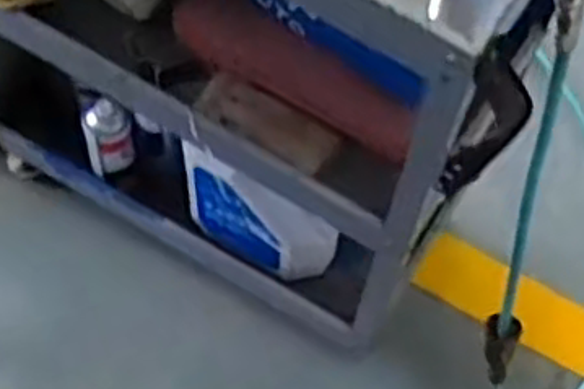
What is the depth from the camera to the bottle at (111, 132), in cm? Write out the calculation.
Edge pixels: (100, 95), (117, 176)
Physical span across the view ≈ 11.7 cm
Span in the image = √((117 − 100)² + (176 − 95)²) = 83 px
Focal length ≈ 970 px
Depth = focal length × physical span ÷ span in the image = 970 × 11.7 ÷ 83 = 136.7 cm
